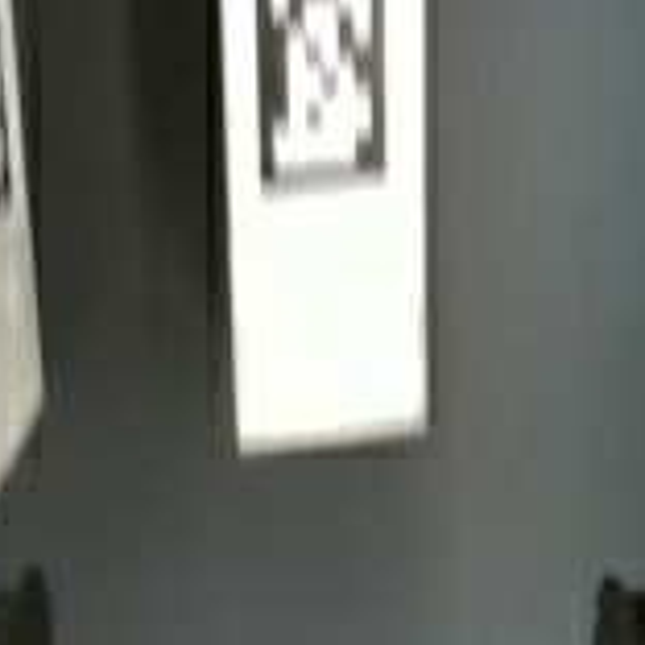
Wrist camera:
### Distance, the spot at pixel (456, 518) to the spot at pixel (336, 543)? (Unit: cm)
2.7

### distance from camera to the spot at pixel (130, 539)? (Unit: cm)
13.5

### Is the spot at pixel (543, 609) more distant from the camera than 40cm? True or false?
False.

